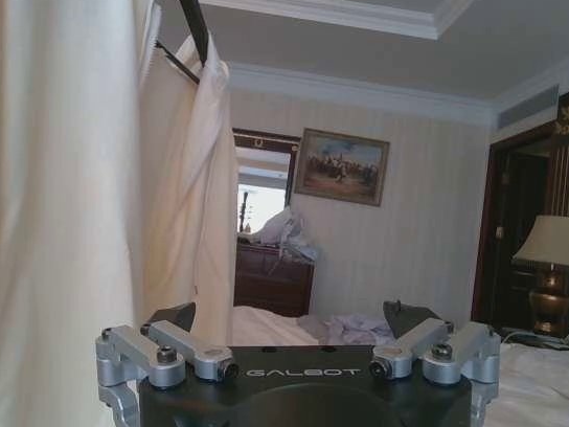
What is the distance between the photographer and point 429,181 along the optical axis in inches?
152.41

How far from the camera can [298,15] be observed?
2.85 metres

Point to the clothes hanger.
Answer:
(185, 2)

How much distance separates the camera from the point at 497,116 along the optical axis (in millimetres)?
3853

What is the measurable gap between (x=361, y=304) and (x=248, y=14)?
2.58 m

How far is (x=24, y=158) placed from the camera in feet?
1.03

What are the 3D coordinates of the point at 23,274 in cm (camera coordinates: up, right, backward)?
(-5.0, -21.1, -32.3)

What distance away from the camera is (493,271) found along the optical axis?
12.164 ft

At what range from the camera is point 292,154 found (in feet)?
12.29

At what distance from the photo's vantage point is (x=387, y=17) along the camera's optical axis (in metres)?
2.89

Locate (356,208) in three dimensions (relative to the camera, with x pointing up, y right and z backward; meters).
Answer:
(0.042, 0.654, -3.809)

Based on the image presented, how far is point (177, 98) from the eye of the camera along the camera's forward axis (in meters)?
0.57

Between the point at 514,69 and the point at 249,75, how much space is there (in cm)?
217.8

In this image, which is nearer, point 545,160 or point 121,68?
point 121,68

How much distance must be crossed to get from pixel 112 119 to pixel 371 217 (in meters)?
3.58

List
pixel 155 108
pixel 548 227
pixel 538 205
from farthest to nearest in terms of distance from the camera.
pixel 538 205
pixel 548 227
pixel 155 108

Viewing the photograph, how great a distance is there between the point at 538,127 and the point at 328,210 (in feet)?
5.80

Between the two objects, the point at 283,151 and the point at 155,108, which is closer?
the point at 155,108
